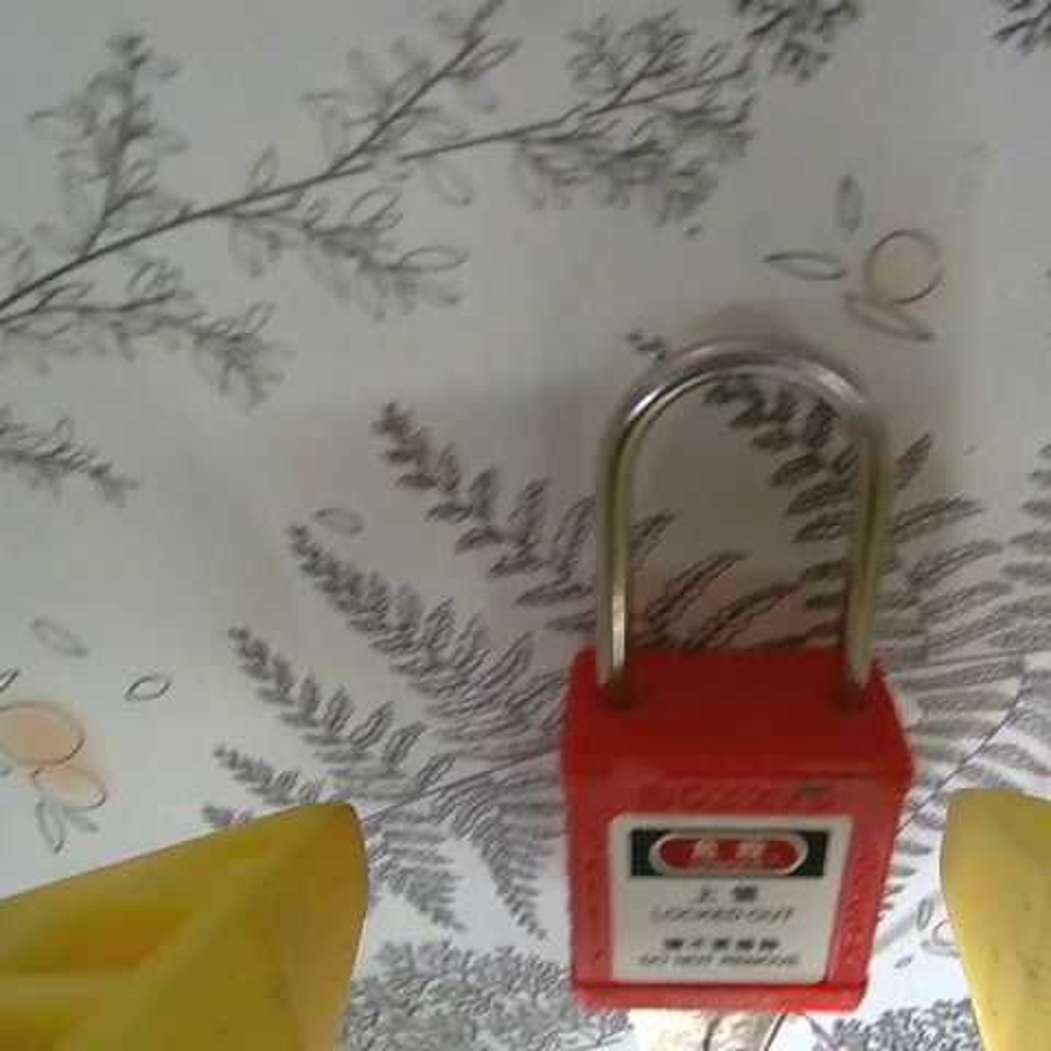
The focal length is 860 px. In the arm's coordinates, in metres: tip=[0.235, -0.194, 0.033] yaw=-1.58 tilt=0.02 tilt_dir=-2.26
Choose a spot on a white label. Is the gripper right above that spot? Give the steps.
White label: at (725, 898)
Spot straight below the gripper: (654, 829)
Error right in the image ≈ 0.008 m
Error up in the image ≈ -0.012 m
Image right, in the arm's axes = (cos(yaw), sin(yaw)) = (cos(-1.58), sin(-1.58)) = (-0.009, -1.000)
Image up, in the arm's axes = (-sin(yaw), cos(yaw)) = (1.000, -0.009)
Move = error right · image right + error up · image up = 0.008 · (-0.009, -1.000) + (-0.012) · (1.000, -0.009) = (-0.012, -0.008) m
New position = tip + move = (0.235, -0.194) + (-0.012, -0.008) = (0.223, -0.202) m
Distance to move = √((-0.012)² + (-0.008)²) = 0.014 m
Lined up (within 0.02 m)? 0.014 < 0.02, so yes
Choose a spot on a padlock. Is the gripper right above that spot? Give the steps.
Padlock: at (734, 778)
Spot straight below the gripper: (654, 829)
Error right in the image ≈ 0.009 m
Error up in the image ≈ 0.007 m
Image right, in the arm's axes = (cos(yaw), sin(yaw)) = (cos(-1.58), sin(-1.58)) = (-0.009, -1.000)
Image up, in the arm's axes = (-sin(yaw), cos(yaw)) = (1.000, -0.009)
Move = error right · image right + error up · image up = 0.009 · (-0.009, -1.000) + 0.007 · (1.000, -0.009) = (0.007, -0.009) m
New position = tip + move = (0.235, -0.194) + (0.007, -0.009) = (0.242, -0.203) m
Distance to move = √(0.007² + (-0.009)²) = 0.011 m
Lined up (within 0.02 m)? 0.011 < 0.02, so yes
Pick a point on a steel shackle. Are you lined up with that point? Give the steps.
Steel shackle: at (721, 360)
Spot straight below the gripper: (654, 829)
Error right in the image ≈ 0.008 m
Error up in the image ≈ 0.048 m
Image right, in the arm's axes = (cos(yaw), sin(yaw)) = (cos(-1.58), sin(-1.58)) = (-0.009, -1.000)
Image up, in the arm's axes = (-sin(yaw), cos(yaw)) = (1.000, -0.009)
Move = error right · image right + error up · image up = 0.008 · (-0.009, -1.000) + 0.048 · (1.000, -0.009) = (0.048, -0.008) m
New position = tip + move = (0.235, -0.194) + (0.048, -0.008) = (0.283, -0.202) m
Distance to move = √(0.048² + (-0.008)²) = 0.049 m
Lined up (within 0.02 m)? 0.049 ≥ 0.02, so no
